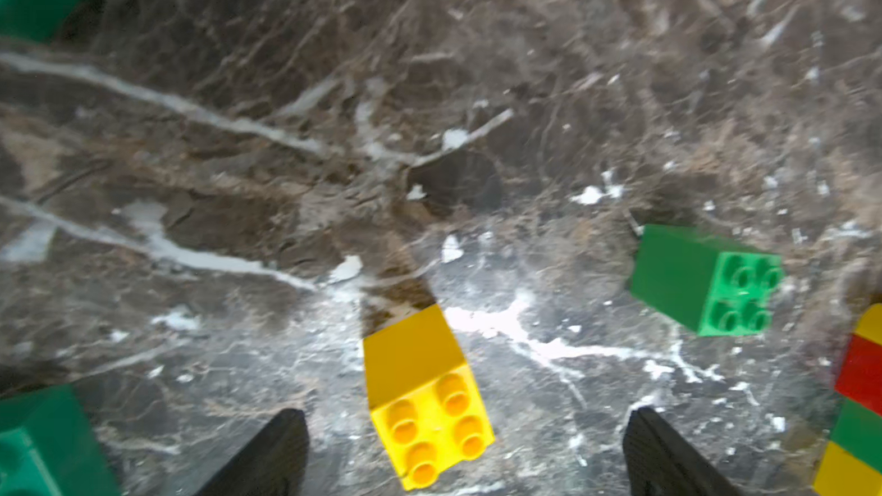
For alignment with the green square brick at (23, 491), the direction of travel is left.
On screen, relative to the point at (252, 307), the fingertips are lower.
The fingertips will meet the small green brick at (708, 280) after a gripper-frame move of 9.2 cm to the right, 0.5 cm up and 5.3 cm forward.
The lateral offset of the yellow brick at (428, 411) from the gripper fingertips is 1.0 cm to the left.
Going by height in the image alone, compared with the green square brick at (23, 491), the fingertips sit higher.
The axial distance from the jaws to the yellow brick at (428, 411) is 1.3 cm.
